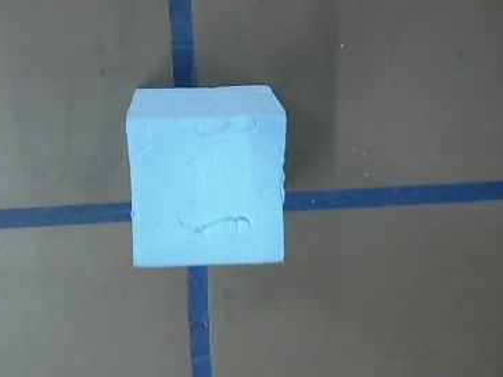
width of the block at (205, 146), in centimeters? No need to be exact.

About 5 cm

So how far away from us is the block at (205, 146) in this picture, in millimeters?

About 223 mm

